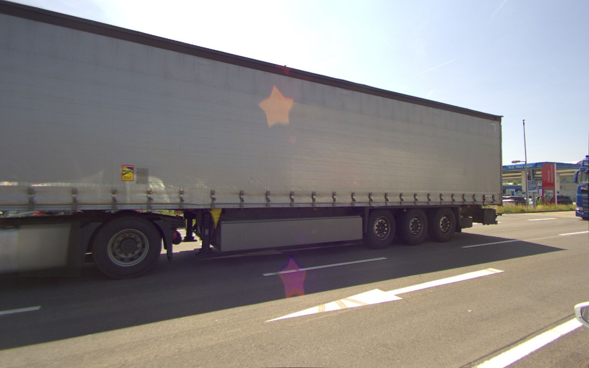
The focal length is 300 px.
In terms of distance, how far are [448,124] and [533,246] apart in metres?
3.97

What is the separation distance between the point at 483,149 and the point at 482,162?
416 millimetres

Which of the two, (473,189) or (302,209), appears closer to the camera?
(302,209)

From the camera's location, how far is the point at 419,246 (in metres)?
7.88

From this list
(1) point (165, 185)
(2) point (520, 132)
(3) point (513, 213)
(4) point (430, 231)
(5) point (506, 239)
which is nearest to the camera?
(1) point (165, 185)

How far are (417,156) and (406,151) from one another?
556 mm

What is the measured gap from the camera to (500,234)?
10.4 meters

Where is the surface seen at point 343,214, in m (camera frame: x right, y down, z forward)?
(1.11, 0.65, 7.11)

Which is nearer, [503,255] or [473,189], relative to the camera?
[503,255]

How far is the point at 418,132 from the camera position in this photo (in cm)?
843

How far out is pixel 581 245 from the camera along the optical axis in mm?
8476

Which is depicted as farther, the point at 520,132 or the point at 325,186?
the point at 520,132

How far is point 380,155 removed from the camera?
25.5 feet

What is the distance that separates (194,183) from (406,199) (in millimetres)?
5602

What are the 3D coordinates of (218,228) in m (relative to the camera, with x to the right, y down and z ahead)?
(-1.86, 0.98, 7.21)

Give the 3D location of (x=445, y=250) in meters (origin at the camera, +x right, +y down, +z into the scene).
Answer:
(3.66, 1.52, 7.42)

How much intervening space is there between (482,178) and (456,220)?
1.89 m

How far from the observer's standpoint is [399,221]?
815 centimetres

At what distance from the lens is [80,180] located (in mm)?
4623

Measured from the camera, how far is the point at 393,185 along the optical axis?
7970 mm

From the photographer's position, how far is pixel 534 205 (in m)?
25.5

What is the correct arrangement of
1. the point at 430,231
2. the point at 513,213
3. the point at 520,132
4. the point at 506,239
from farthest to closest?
the point at 520,132 → the point at 513,213 → the point at 506,239 → the point at 430,231

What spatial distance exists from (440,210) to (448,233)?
0.74 metres
